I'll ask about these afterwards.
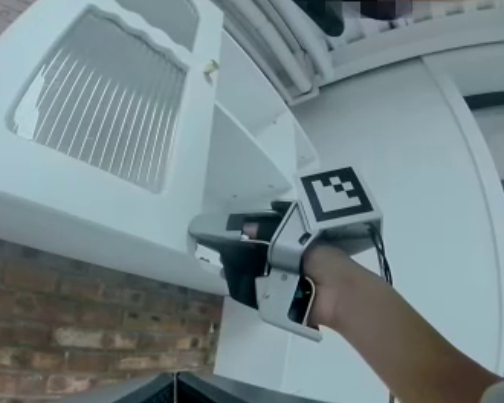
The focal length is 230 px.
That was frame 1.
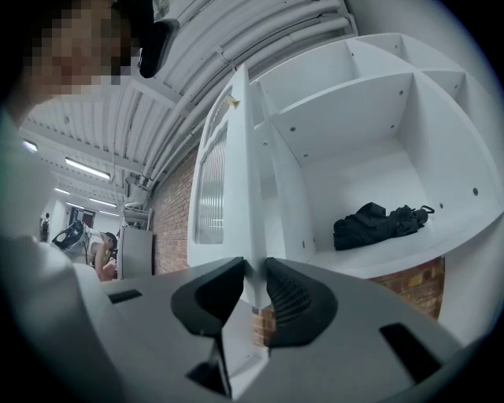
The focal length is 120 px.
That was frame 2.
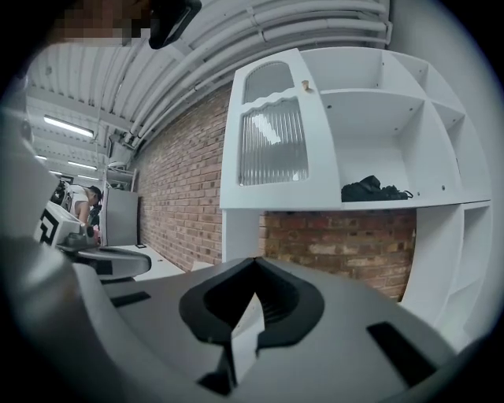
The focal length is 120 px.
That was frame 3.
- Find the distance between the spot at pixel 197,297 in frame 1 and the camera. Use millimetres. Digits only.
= 704
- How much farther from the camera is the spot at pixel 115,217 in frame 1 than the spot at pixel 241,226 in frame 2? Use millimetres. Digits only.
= 71
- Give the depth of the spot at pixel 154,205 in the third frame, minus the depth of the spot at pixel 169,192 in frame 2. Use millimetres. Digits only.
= -374
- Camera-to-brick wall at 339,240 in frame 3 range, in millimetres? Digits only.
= 447
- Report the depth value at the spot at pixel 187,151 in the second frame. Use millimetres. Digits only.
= 1549
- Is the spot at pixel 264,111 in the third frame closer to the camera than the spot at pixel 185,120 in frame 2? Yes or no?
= yes
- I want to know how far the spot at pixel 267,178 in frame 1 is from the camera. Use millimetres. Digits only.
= 694
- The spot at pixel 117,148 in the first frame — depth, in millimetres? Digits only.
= 230
